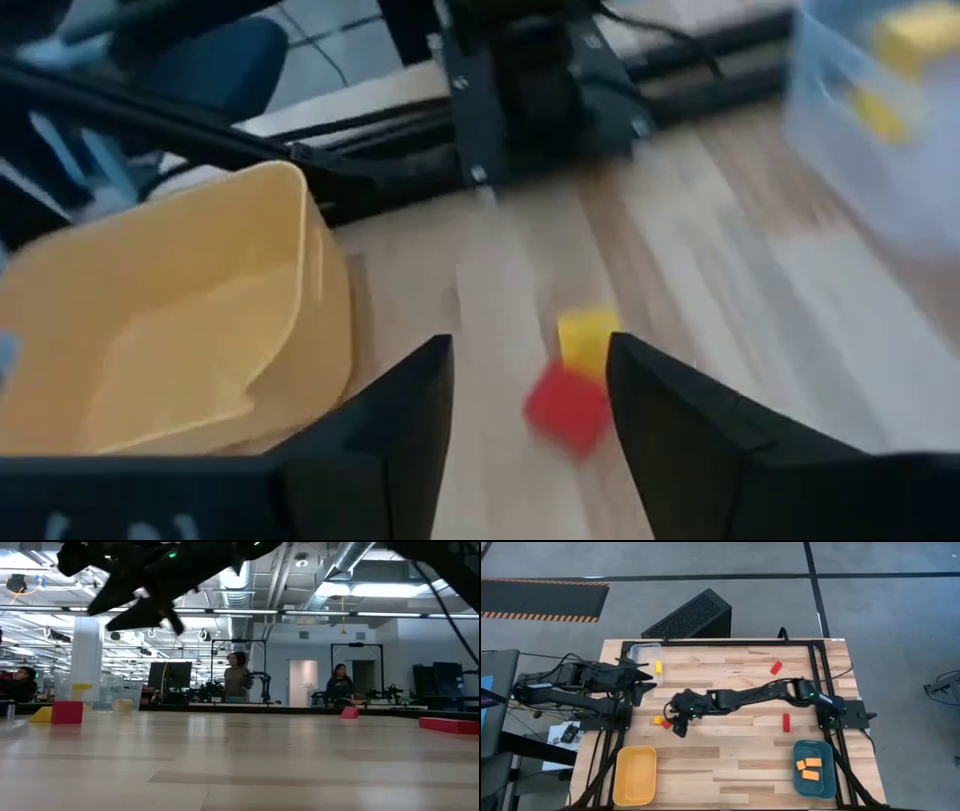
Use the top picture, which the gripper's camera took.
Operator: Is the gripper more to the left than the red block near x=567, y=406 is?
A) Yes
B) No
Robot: A
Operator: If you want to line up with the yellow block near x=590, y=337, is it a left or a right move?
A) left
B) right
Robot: B
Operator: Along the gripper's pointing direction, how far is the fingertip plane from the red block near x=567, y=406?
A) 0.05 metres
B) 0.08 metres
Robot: B
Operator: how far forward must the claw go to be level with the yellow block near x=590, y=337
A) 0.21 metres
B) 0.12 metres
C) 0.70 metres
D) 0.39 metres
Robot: B
